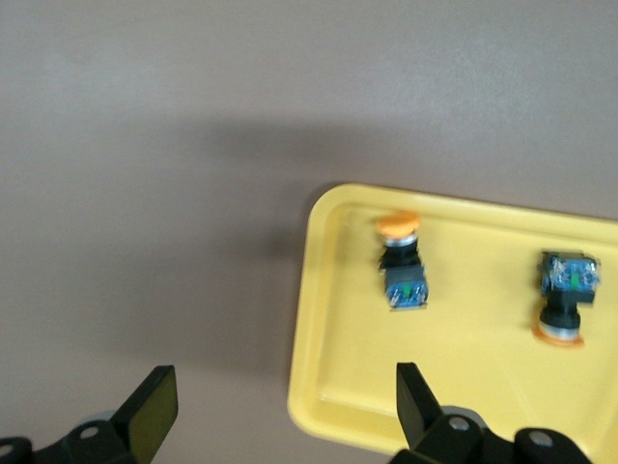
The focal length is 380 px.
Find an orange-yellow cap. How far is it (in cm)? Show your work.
Location: (398, 226)
Edge pixels: (379, 231), (419, 219)
Size in pixels = sqrt((419 - 379)^2 + (231 - 219)^2) = 42 px
Physical size ≈ 3.5 cm
Depth = focal length * physical size / size in pixels = 380 * 3.5 / 42 = 31.7 cm
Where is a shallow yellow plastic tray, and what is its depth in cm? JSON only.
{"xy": [479, 357], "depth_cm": 35.9}
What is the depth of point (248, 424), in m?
0.43
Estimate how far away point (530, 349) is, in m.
0.35
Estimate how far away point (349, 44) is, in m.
0.30
